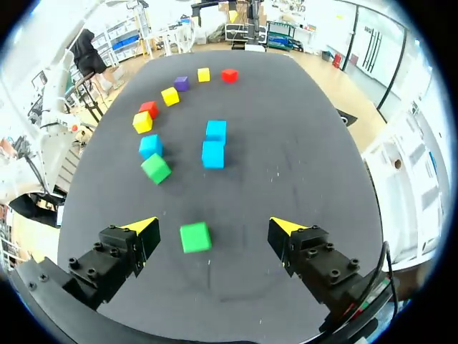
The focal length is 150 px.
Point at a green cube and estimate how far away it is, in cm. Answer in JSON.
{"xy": [195, 234], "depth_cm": 15.8}
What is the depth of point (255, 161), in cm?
23.8
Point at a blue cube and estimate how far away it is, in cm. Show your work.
Pixel: (212, 148)
Endpoints: (213, 141), (213, 168)
Span in the image = 168 - 141 = 27 px
Actual span ≈ 4.0 cm
Distance = focal length × actual span / span in the image = 150 × 4.0 / 27 = 22.2 cm
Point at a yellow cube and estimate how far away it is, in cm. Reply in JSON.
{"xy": [142, 123], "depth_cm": 26.4}
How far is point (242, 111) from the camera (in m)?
0.299
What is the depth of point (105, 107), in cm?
172.3
